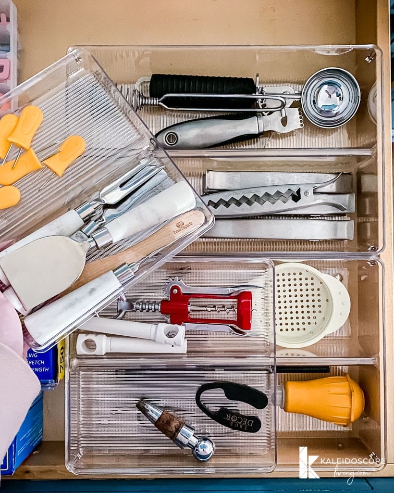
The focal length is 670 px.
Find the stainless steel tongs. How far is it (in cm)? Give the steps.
Location: (282, 199)
Edges: (205, 202), (354, 198)
Size in pixels = sqrt((354 - 205)**2 + (202 - 198)**2) = 149 px
Real size ~ 15.0 cm
Distance from the camera = focal length * real size / size in pixels = 670 * 15.0 / 149 = 67.4 cm
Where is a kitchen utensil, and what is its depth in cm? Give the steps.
Location: (247, 94)
Edges: (133, 93), (359, 98)
Size in pixels = sqrt((359 - 133)**2 + (98 - 93)**2) = 226 px
Real size ~ 22.9 cm
Distance from the camera = focal length * real size / size in pixels = 670 * 22.9 / 226 = 67.9 cm
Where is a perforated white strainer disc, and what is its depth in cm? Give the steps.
Location: (307, 304)
Edges: (307, 265), (307, 345)
Size in pixels = 345 - 265 = 80 px
Real size ~ 8.2 cm
Distance from the camera = focal length * real size / size in pixels = 670 * 8.2 / 80 = 68.7 cm
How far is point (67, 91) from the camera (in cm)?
60.6
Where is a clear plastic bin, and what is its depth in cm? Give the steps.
Location: (275, 145)
Edges: (88, 47), (383, 197)
Size in pixels = sqrt((383 - 88)**2 + (197 - 47)**2) = 331 px
Real size ~ 33.9 cm
Distance from the camera = focal length * real size / size in pixels = 670 * 33.9 / 331 = 68.6 cm
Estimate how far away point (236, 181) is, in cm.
67.9
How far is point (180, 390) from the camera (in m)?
0.644
